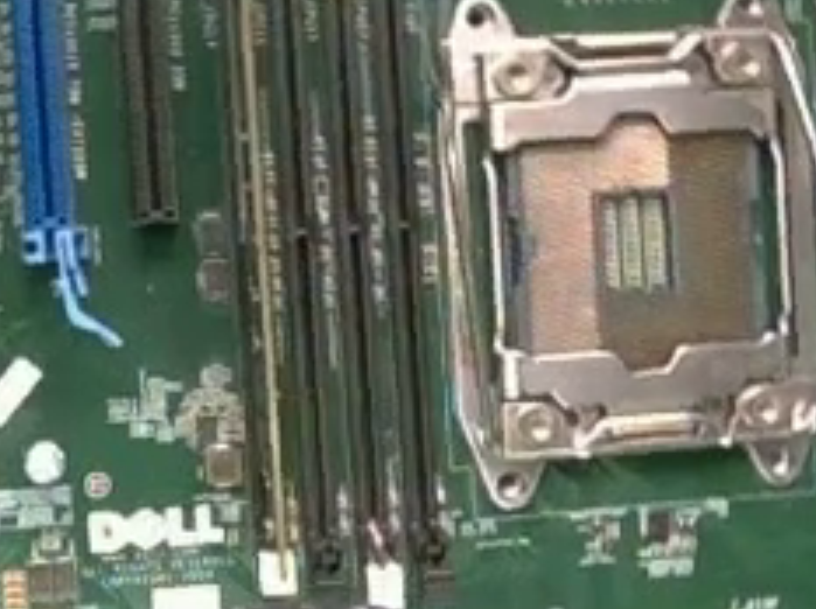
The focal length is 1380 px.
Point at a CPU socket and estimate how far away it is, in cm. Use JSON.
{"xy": [628, 169], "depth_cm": 27.7}
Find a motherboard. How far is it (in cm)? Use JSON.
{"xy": [334, 1], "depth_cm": 27.3}
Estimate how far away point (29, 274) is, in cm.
27.4
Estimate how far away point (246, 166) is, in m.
0.273
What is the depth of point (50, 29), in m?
0.265
